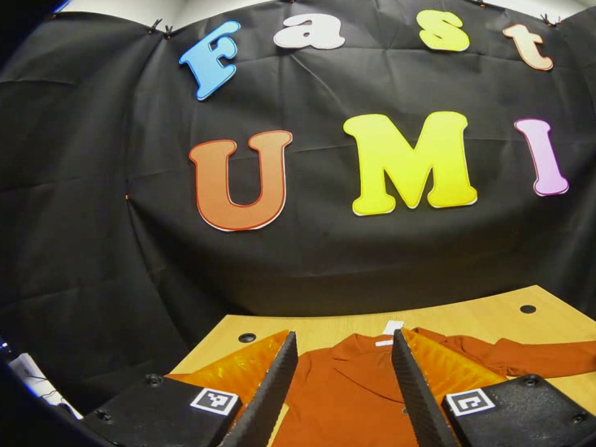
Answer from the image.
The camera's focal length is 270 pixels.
Find the depth of the spot at pixel column 521, row 158. (Unit: cm) Roughly is fine.
=> 53 centimeters
The rust-orange long-sleeved knit garment at column 345, row 413 — depth? (Unit: cm) Roughly is fine.
=> 33 centimeters
How far does the light wooden tabletop at column 483, row 314 lie from the point of view of this shot? (Unit: cm) Roughly is fine.
=> 54 centimeters
Order the spot at pixel column 458, row 189 and the spot at pixel column 282, row 313 by distance to the camera: which is closest?
=> the spot at pixel column 458, row 189
Tell me the distance between the camera and the spot at pixel column 150, row 229. (Unit: cm) Roughly is fine.
=> 79 centimeters
For this image, is the camera closer to the spot at pixel column 210, row 131 or not, when compared with the spot at pixel column 476, row 208?
=> nope
depth of the spot at pixel column 299, row 217
(Unit: cm) Roughly is fine.
=> 69 centimeters
